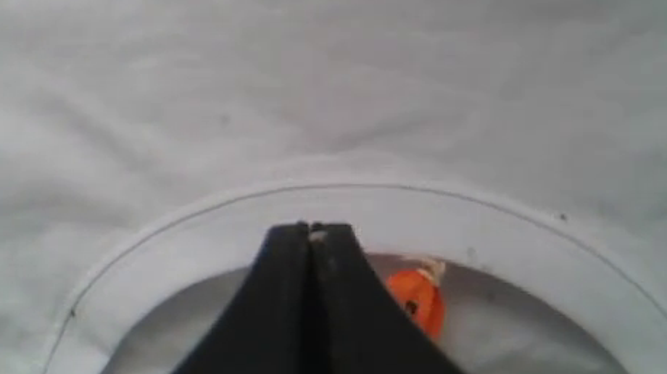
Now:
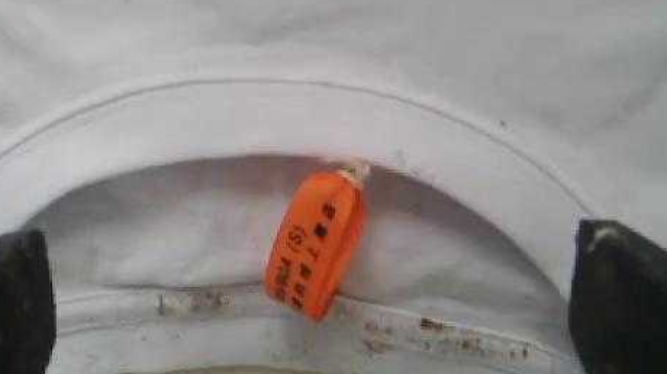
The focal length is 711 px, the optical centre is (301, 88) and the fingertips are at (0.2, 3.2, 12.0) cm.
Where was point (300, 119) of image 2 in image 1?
[380, 221]
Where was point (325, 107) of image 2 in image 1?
[402, 210]
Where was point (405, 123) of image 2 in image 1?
[474, 221]
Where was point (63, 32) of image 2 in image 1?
[170, 148]
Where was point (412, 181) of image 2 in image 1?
[484, 276]
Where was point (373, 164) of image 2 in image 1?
[447, 262]
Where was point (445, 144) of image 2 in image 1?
[512, 240]
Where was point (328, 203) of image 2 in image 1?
[410, 300]
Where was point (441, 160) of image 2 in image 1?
[509, 255]
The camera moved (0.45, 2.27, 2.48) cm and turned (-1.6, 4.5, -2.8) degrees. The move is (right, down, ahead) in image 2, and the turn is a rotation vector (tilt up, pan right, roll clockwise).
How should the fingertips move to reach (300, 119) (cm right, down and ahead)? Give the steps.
In image 1: (380, 221)
Lens distortion: small
With the camera's turn undone = (380, 221) rotated by (1.6, -4.5, 2.8) degrees = (318, 202)
Disparity in y = 202 - 119 = 83 px
Pixels from centre = 202 - 88 = 114 px
Depth = (focal length * move down - pixels from centre * move ahead) / disparity = (711 * 2.27 - 114 * 2.48) / 83 = (1613.97 - 282.72) / 83 = 1331.25 / 83 = 16.0 cm
Right of the camera = (x - centre x) * depth / focal length = (300 - 301) * 16.0 / 711 = 0.0 cm
Down from the camera = (y - centre y) * depth / focal length = (119 - 88) * 16.0 / 711 = 0.7 cm
Offset = (right, down, depth) - fingertips = (0.0, 0.7, 16.0) - (0.2, 3.2, 12.0) = (-0.2, -2.5, 4.0) cm
Is that point where the fingertips would close? no
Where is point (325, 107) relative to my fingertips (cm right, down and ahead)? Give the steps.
In image 1: (402, 210)
Lens distortion: small
With the camera's turn undone = (402, 210) rotated by (1.6, -4.5, 2.8) degrees = (340, 192)
Disparity in y = 192 - 107 = 85 px
Pixels from centre = 192 - 88 = 104 px
Depth = (focal length * move down - pixels from centre * move ahead) / disparity = (711 * 2.27 - 104 * 2.48) / 85 = (1613.97 - 257.92) / 85 = 1356.05 / 85 = 16.0 cm
Right of the camera = (x - centre x) * depth / focal length = (325 - 301) * 16.0 / 711 = 0.5 cm
Down from the camera = (y - centre y) * depth / focal length = (107 - 88) * 16.0 / 711 = 0.4 cm
Offset = (right, down, depth) - fingertips = (0.5, 0.4, 16.0) - (0.2, 3.2, 12.0) = (0.3, -2.8, 4.0) cm
Is that point where the fingertips would close? no
